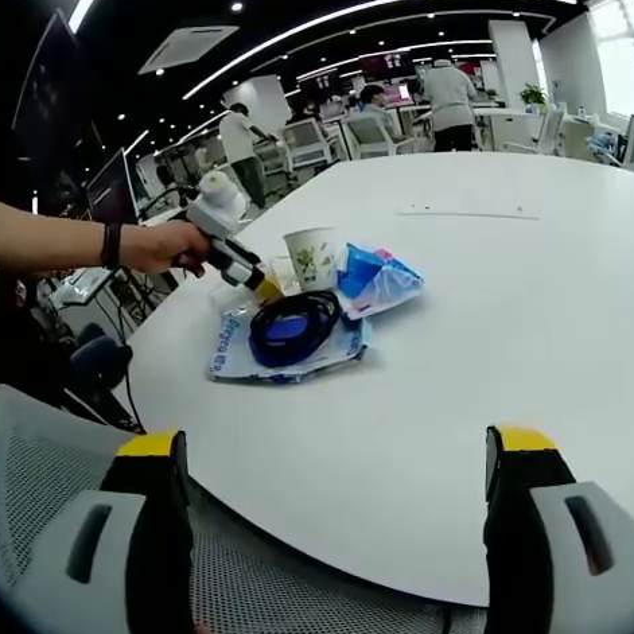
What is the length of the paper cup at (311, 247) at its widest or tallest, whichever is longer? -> 7.9 centimetres
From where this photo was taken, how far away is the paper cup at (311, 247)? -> 35.0 centimetres
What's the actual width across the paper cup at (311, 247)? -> 5.5 centimetres
